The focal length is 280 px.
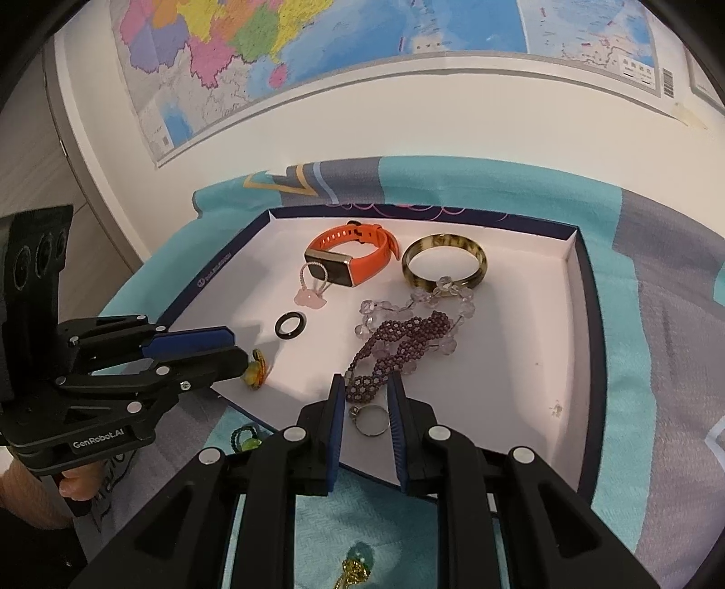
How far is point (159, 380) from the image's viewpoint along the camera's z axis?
9.7cm

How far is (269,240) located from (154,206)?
0.754 m

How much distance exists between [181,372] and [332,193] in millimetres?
281

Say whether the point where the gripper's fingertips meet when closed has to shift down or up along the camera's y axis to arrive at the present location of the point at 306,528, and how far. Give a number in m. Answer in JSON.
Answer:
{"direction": "down", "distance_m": 0.066}

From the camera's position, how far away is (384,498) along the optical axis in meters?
0.106

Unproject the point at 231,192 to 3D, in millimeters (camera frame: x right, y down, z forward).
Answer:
(-226, -207, 405)

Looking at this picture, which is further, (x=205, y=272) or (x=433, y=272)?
(x=205, y=272)

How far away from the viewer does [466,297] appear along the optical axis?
0.154 metres

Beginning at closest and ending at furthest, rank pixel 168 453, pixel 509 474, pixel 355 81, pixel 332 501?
pixel 509 474, pixel 332 501, pixel 168 453, pixel 355 81

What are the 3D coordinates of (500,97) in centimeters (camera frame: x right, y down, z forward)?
(12.2, -19.4, 16.9)

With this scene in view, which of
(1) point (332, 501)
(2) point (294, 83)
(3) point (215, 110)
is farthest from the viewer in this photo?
(3) point (215, 110)

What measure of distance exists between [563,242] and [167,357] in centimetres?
26.2

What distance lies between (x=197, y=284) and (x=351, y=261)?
5.84 inches

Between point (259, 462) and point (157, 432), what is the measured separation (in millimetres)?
164

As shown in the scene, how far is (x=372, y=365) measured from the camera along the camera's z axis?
0.483ft

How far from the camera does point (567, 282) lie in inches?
6.18

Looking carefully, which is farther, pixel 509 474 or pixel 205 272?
pixel 205 272

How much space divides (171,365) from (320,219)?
7.61 inches

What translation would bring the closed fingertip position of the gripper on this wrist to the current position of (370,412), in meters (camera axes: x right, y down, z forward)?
(0.002, 0.014, 0.007)

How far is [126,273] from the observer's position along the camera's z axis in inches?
39.16

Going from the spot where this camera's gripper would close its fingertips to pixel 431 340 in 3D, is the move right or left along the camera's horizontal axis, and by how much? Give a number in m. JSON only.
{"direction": "right", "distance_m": 0.034}

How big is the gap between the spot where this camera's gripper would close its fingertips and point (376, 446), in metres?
0.029

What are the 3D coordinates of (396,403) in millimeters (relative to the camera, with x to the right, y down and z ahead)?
(12, 33, 99)

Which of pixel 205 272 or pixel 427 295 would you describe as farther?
pixel 205 272

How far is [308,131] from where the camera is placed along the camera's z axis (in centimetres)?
28.9

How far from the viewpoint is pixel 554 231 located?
16.1 cm

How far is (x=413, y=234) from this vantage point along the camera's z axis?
0.713 feet
